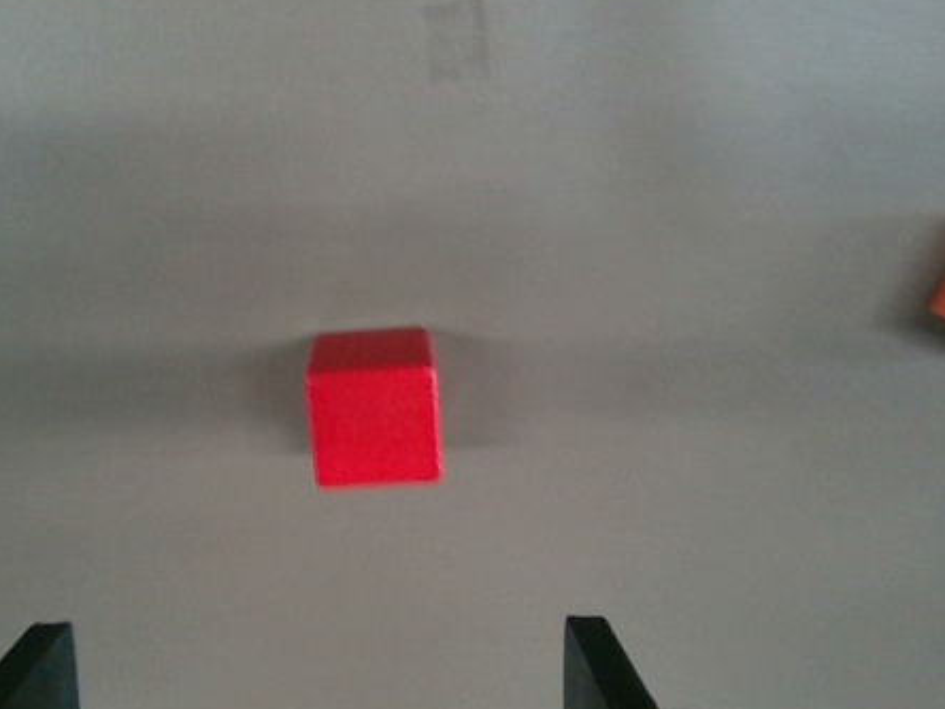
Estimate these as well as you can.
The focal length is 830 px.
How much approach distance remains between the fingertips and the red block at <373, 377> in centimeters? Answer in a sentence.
That'd be 15.0 cm.

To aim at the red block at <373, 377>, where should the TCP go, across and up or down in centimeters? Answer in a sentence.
You'd go 0.9 cm to the right and 2.9 cm up.

